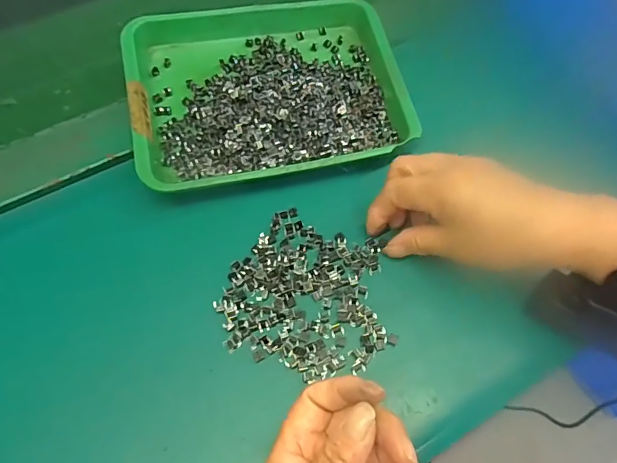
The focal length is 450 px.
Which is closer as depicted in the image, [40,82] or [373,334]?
[373,334]

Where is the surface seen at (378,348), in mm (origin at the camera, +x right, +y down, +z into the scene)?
(47, 77, 290)

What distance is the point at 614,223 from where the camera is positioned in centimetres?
23.9

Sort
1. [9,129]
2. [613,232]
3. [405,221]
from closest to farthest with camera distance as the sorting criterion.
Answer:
[613,232], [405,221], [9,129]

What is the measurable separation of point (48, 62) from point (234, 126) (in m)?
0.20

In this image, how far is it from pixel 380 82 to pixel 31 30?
0.32m

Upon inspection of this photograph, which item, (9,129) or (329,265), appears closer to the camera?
(329,265)

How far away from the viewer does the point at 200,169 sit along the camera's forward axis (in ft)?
1.16

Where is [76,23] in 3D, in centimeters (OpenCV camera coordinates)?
(-21.5, -19.2, 44.7)

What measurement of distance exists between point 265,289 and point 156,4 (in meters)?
0.33

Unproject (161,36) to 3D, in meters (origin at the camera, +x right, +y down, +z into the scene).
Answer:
(-0.122, -0.163, 0.398)

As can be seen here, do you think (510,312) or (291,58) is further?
(291,58)

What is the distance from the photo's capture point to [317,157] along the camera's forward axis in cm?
34.5

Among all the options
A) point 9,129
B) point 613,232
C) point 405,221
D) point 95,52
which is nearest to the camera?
point 613,232

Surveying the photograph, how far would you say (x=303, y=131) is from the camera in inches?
13.91

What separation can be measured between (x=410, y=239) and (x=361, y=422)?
0.13 m

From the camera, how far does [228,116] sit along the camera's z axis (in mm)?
364

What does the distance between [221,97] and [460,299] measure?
0.24 meters

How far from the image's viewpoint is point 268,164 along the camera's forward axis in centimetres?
34.3

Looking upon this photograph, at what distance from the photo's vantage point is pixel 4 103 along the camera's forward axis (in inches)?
15.78

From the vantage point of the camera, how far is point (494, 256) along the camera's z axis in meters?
0.27

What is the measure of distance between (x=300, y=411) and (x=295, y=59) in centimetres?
29.8

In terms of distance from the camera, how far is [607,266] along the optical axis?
0.24m
